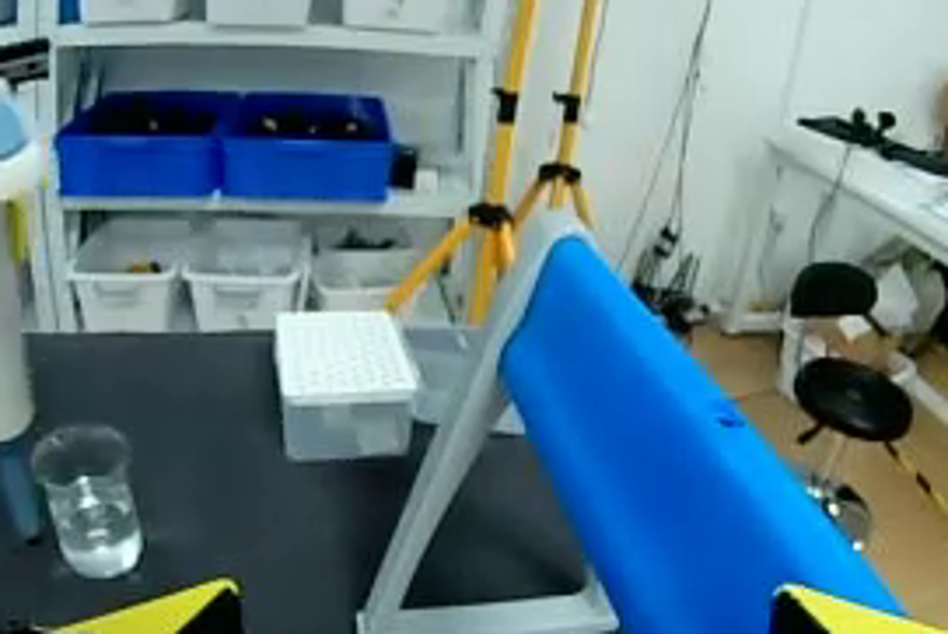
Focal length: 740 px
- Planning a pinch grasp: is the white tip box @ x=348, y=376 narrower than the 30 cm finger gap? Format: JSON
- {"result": true}
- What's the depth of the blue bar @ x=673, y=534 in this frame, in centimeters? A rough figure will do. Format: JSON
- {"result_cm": 19}
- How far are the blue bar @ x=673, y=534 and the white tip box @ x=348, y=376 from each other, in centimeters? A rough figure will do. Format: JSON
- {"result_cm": 40}
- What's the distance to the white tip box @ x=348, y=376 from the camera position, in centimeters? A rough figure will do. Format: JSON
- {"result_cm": 56}
